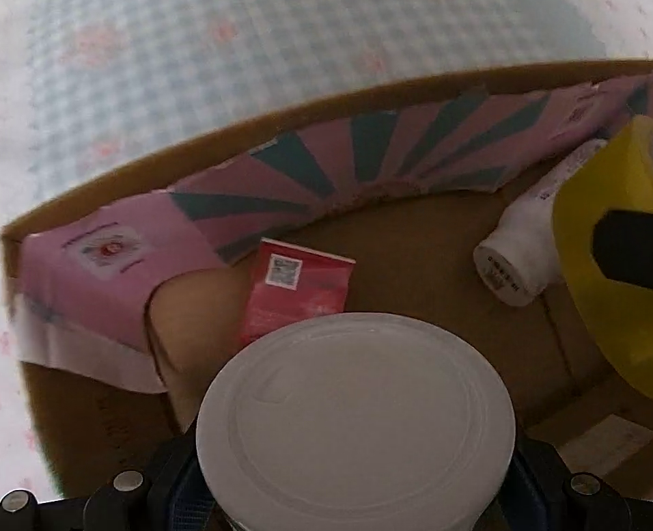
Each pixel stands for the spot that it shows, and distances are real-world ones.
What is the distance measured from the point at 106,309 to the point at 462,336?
0.17 m

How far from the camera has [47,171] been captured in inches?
8.63

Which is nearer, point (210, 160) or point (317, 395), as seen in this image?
point (317, 395)

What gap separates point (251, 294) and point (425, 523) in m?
0.12

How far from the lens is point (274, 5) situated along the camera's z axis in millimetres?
245

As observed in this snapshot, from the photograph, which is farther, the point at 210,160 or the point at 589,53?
the point at 589,53

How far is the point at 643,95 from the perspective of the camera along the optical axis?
16.4 centimetres

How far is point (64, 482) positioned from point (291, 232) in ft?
0.50

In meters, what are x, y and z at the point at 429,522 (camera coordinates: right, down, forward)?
(0.017, 0.045, 0.062)

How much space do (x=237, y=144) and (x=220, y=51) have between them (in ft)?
0.49

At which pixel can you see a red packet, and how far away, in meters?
(301, 288), 0.171 meters

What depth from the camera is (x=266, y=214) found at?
0.581 feet

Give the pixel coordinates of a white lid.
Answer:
(356, 421)

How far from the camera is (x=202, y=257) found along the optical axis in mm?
187

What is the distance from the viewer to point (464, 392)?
0.09 metres

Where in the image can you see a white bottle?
(523,247)

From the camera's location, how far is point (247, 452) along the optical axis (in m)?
0.08

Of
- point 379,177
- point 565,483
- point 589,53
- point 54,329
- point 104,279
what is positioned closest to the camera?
point 565,483

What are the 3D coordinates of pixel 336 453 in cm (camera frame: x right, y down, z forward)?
(0.2, 3.6, 7.6)

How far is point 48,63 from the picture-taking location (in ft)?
0.77

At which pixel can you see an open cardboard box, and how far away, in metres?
(100, 203), 0.125 metres
